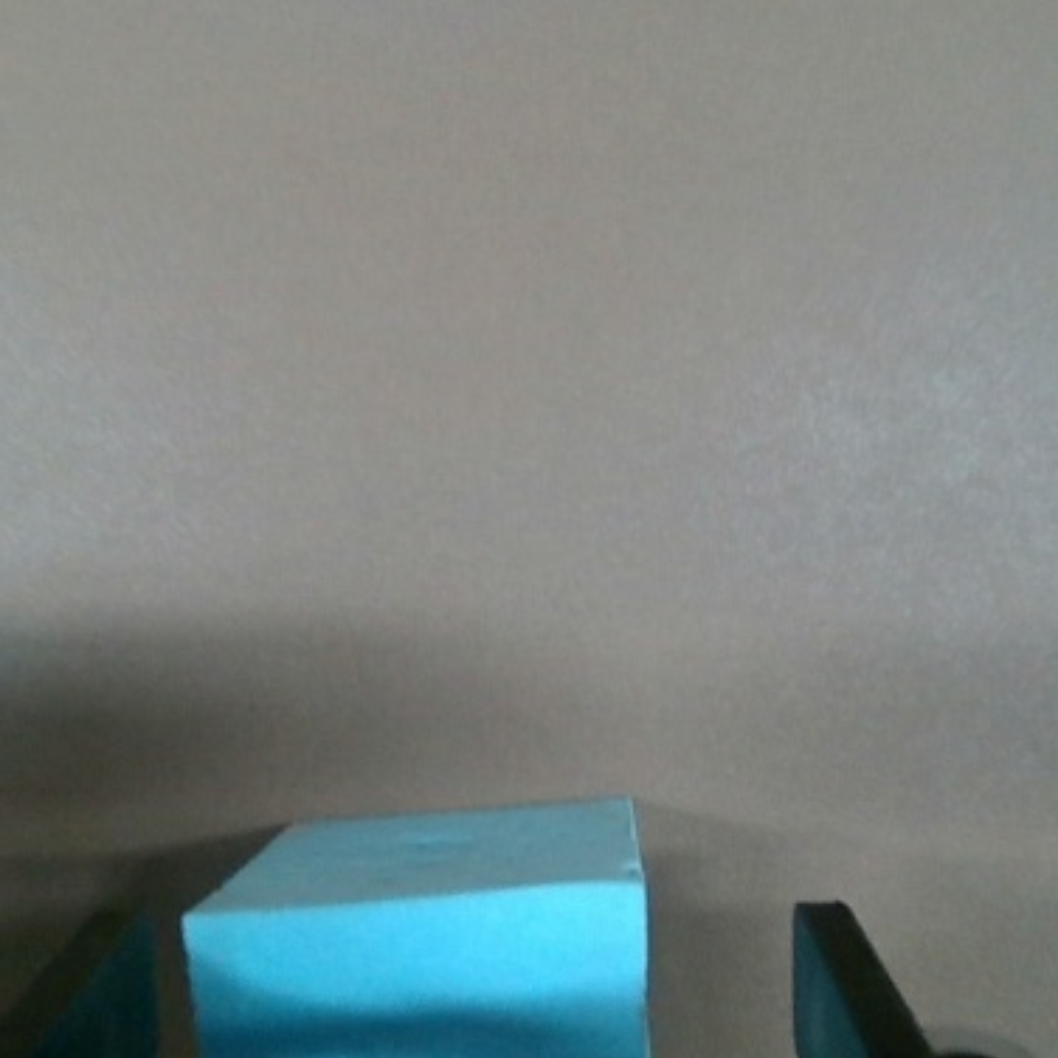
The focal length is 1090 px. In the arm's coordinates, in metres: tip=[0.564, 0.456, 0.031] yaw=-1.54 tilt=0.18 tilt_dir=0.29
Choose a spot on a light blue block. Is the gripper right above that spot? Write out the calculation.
Light blue block: pixel (420, 997)
Going straight down, the gripper lands at: (474, 918)
Offset right in the image ≈ -0.004 m
Offset up in the image ≈ -0.001 m
Image right, in the arm's axes = (cos(yaw), sin(yaw)) = (cos(-1.54), sin(-1.54)) = (0.031, -1.000)
Image up, in the arm's axes = (-sin(yaw), cos(yaw)) = (1.000, 0.031)
Move = offset right × image right + offset up × image up = -0.004 × (0.031, -1.000) + (-0.001) × (1.000, 0.031) = (-0.001, 0.004) m
Target = tip + move = (0.564, 0.456) + (-0.001, 0.004) = (0.563, 0.460) m
Length of the move = √((-0.001)² + 0.004²) = 0.004 m
Lined up (within 0.02 m)? 0.004 < 0.02, so yes
